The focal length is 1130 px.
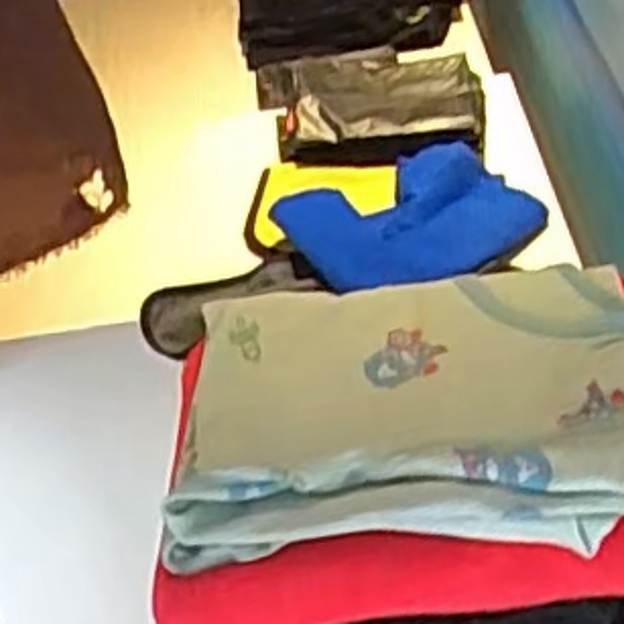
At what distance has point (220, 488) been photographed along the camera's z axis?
0.46 m

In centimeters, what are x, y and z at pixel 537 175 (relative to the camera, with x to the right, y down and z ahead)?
(19.3, -11.6, 95.9)

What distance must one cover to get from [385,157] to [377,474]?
1.397 ft

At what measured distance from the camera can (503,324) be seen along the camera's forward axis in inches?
20.54

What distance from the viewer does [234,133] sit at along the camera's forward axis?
898mm

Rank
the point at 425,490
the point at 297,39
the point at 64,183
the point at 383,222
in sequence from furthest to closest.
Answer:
the point at 297,39
the point at 383,222
the point at 64,183
the point at 425,490

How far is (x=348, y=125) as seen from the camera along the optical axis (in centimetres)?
83.8

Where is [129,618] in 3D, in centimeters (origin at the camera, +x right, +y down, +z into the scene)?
(-19.6, 32.9, 124.1)

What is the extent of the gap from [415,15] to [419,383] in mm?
569

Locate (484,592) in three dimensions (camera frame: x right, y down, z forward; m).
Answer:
(0.067, 0.109, 0.444)

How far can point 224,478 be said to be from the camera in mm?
460

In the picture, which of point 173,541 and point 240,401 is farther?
point 240,401

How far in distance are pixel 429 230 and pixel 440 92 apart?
11.7 centimetres

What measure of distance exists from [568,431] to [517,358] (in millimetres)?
58

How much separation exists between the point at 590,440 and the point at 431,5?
2.093ft

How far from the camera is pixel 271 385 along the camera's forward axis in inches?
20.99

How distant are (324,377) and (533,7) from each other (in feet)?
1.89

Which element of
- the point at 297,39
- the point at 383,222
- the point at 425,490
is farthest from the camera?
the point at 297,39

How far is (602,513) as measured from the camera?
421mm

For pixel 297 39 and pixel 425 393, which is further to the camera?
pixel 297 39

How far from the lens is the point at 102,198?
531 millimetres

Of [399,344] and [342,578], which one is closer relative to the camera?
[342,578]

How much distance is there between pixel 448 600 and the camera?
0.45 meters
